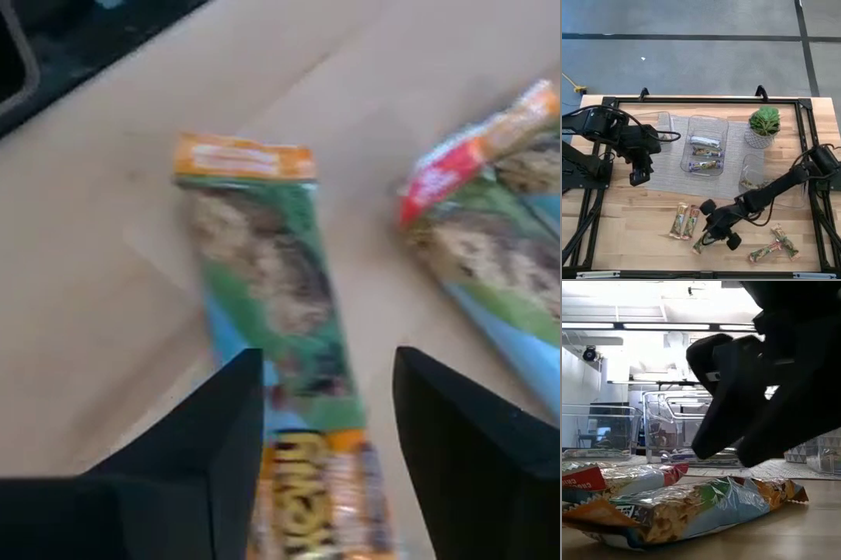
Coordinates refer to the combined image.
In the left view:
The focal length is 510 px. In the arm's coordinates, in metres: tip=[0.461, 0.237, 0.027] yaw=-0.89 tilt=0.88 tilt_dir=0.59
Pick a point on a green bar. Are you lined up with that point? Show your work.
Green bar: at (275, 303)
Where the gripper would land if lowered vertically: (319, 387)
Gap right in the image ≈ -0.011 m
Gap up in the image ≈ 0.020 m
Image right, in the arm's axes = (cos(yaw), sin(yaw)) = (cos(-0.89), sin(-0.89)) = (0.629, -0.777)
Image up, in the arm's axes = (-sin(yaw), cos(yaw)) = (0.777, 0.629)
Move = gap right × image right + gap up × image up = -0.011 × (0.629, -0.777) + 0.020 × (0.777, 0.629) = (0.009, 0.021) m
Goal = tip + move = (0.461, 0.237) + (0.009, 0.021) = (0.470, 0.258) m
Distance to move = √(0.009² + 0.021²) = 0.023 m
Lined up (within 0.02 m)? 0.023 ≥ 0.02, so no
